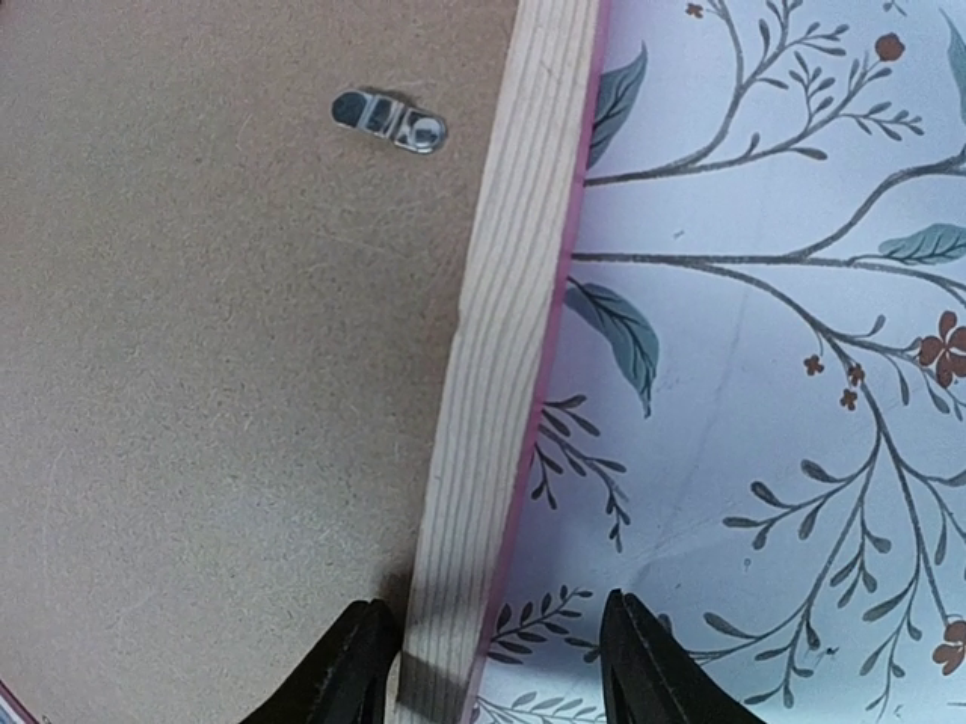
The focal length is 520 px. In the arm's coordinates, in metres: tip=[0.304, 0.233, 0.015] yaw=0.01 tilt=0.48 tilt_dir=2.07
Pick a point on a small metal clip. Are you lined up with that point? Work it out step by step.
Small metal clip: at (384, 116)
Spot straight below the gripper: (494, 617)
Gap right in the image ≈ -0.020 m
Gap up in the image ≈ 0.101 m
Image right, in the arm's axes = (cos(yaw), sin(yaw)) = (cos(0.01), sin(0.01)) = (1.000, 0.010)
Image up, in the arm's axes = (-sin(yaw), cos(yaw)) = (-0.010, 1.000)
Move = gap right · image right + gap up · image up = -0.020 · (1.000, 0.010) + 0.101 · (-0.010, 1.000) = (-0.021, 0.101) m
Target = tip + move = (0.304, 0.233) + (-0.021, 0.101) = (0.283, 0.334) m
Distance to move = √((-0.021)² + 0.101²) = 0.103 m
Lined up (within 0.02 m)? 0.103 ≥ 0.02, so no
